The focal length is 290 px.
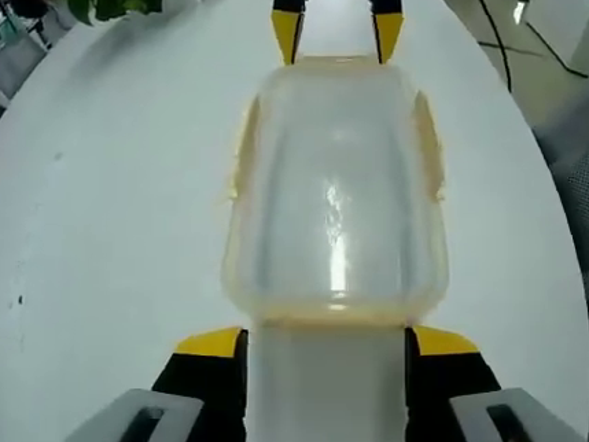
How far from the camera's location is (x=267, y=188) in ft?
0.754

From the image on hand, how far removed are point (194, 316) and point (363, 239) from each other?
139mm

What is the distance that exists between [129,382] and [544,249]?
36.5 centimetres

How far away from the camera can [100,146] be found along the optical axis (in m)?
0.311

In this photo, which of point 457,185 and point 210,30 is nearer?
point 457,185

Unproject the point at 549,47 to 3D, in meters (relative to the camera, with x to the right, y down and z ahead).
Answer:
(2.127, -1.463, 1.405)

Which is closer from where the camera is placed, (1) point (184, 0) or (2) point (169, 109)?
(2) point (169, 109)

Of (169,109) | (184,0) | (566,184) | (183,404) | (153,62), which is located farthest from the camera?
(184,0)

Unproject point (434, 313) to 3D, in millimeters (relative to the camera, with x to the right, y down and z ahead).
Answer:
(94, 67, 178)

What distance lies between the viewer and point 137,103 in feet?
1.091

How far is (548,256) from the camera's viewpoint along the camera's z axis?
0.569 ft

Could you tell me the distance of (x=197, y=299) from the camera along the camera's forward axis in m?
0.210

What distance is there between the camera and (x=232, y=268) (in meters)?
0.213

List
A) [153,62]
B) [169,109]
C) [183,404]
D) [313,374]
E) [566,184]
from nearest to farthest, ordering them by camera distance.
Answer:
[183,404], [313,374], [566,184], [169,109], [153,62]

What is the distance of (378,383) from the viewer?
0.543 feet

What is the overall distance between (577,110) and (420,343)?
28.8 cm

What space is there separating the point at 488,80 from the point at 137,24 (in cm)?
71.9

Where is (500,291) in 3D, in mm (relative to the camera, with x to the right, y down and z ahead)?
(150, 58, 173)

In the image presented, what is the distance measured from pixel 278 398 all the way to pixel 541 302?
210 mm

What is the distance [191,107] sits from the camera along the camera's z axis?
0.305m

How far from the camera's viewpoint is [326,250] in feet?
0.652

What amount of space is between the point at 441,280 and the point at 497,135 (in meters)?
0.168

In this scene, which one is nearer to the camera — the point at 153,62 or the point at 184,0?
the point at 153,62
